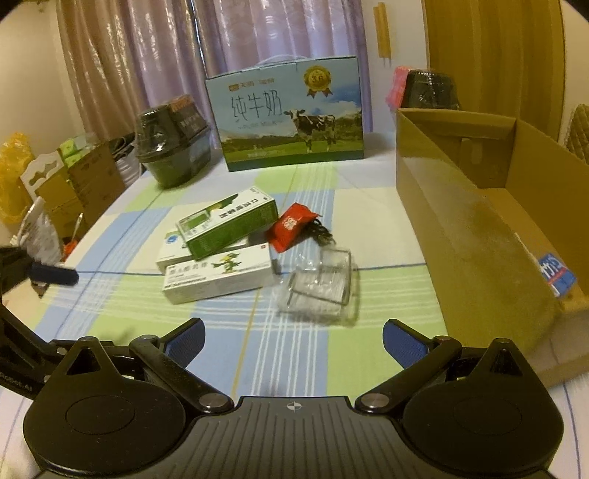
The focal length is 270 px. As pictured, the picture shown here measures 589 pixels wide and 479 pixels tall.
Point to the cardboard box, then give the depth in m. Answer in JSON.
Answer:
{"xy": [479, 228], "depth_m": 0.146}

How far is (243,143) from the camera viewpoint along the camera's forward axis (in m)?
0.50

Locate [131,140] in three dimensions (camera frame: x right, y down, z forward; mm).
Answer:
(-936, -658, 1299)

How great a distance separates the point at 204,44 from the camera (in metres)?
1.05

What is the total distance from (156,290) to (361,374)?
25.7 centimetres

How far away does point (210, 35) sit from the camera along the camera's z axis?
1.03 metres

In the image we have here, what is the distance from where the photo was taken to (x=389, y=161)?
48.0cm

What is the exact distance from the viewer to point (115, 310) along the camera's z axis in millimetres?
296

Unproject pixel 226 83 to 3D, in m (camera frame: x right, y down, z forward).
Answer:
(-0.119, -0.308, 0.416)

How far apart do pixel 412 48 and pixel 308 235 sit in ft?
2.09

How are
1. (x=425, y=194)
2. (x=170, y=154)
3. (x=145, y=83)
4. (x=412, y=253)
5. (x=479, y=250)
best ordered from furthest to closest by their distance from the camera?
(x=145, y=83)
(x=170, y=154)
(x=412, y=253)
(x=425, y=194)
(x=479, y=250)

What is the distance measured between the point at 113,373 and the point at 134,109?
1.74 metres

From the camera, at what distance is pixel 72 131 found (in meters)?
1.34

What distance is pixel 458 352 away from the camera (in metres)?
0.07

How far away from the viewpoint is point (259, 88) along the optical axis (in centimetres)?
42.0

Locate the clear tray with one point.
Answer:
(319, 282)

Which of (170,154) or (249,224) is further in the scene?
(170,154)

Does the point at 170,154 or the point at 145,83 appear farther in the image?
the point at 145,83

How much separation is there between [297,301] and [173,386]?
8.34 inches
